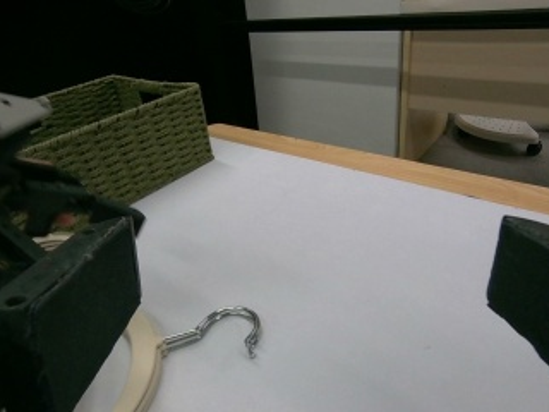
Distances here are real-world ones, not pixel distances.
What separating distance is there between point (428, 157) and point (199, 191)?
4.967 ft

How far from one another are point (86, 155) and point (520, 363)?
47.3 centimetres

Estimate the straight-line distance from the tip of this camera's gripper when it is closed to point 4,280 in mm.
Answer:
187

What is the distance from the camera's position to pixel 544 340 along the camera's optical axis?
7.8 cm

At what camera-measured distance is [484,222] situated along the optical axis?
1.258 feet

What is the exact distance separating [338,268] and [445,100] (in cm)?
127.6

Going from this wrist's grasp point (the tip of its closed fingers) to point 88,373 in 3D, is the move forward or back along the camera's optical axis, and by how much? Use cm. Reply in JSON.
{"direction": "back", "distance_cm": 4.0}

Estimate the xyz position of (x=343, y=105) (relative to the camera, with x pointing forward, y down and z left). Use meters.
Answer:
(1.609, -0.434, -0.301)

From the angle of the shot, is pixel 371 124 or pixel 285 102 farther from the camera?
pixel 285 102

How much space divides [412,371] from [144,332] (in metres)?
0.215

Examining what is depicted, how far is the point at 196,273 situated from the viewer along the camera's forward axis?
376 millimetres

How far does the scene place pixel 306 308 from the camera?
0.321 meters

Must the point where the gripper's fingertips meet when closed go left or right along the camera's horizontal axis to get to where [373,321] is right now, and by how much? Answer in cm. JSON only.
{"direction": "right", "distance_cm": 6.9}

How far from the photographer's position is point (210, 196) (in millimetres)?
507

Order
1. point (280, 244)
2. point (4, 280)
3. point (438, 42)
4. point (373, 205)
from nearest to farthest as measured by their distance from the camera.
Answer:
1. point (4, 280)
2. point (280, 244)
3. point (373, 205)
4. point (438, 42)

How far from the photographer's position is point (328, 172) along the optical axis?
20.48 inches

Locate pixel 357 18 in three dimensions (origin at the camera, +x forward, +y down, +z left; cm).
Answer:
(114.7, -58.2, -25.8)

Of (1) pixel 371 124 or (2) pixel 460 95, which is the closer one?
(2) pixel 460 95

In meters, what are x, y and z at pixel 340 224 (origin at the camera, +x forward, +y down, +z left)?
(0.416, 0.020, -0.074)

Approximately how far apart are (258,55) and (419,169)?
136.9 centimetres

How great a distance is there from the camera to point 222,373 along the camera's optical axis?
0.914ft

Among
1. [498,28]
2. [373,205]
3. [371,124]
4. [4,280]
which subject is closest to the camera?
[4,280]

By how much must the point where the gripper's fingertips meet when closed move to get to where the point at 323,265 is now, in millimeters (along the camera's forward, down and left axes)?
(251, 51, -37)

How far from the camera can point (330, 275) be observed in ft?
1.147

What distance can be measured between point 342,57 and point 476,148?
32.07 inches

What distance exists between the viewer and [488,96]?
129.7 cm

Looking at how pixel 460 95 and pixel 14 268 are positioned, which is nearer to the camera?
pixel 14 268
